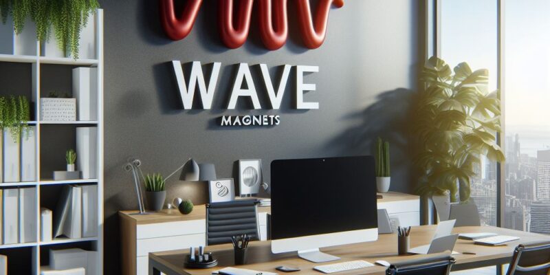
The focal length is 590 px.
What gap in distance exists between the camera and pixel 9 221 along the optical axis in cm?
432

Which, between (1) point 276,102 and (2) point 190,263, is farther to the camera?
(1) point 276,102

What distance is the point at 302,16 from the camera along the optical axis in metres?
5.84

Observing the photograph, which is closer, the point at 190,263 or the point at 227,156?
the point at 190,263

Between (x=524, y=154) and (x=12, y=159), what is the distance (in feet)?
14.7

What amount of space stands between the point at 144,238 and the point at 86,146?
85 centimetres

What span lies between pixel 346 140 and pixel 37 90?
3.16 m

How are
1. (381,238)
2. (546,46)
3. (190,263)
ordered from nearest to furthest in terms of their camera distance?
(190,263), (381,238), (546,46)

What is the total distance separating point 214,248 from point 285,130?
8.22 feet

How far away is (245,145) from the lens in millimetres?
5691

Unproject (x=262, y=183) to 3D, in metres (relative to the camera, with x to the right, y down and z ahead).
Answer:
(-0.12, 0.44, 5.66)

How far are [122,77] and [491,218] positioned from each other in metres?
3.83

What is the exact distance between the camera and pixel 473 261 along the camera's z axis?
332 cm

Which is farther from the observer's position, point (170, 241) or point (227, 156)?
point (227, 156)

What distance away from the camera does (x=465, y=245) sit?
3.70m

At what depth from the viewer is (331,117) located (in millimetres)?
6199

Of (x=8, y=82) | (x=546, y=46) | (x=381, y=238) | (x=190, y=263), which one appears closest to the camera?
(x=190, y=263)

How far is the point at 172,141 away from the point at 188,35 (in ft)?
3.20

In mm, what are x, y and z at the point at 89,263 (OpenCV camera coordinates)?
(-1455, 991, 4672)

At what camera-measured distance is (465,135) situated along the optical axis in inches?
231

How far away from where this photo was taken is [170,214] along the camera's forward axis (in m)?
4.87

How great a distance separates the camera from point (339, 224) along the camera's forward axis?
335 cm

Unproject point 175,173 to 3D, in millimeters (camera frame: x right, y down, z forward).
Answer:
(-894, 325, 5352)
